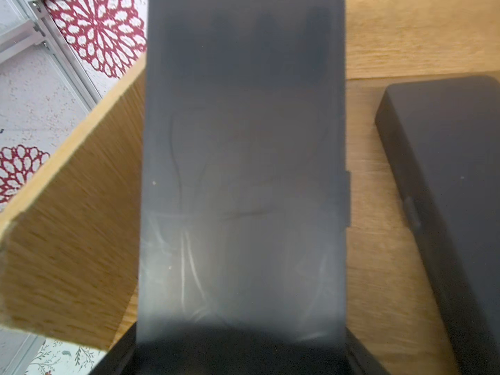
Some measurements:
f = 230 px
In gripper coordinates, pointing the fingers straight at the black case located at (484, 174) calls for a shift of 12.3 cm to the right and 4.8 cm up.
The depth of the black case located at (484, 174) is 11.7 cm.
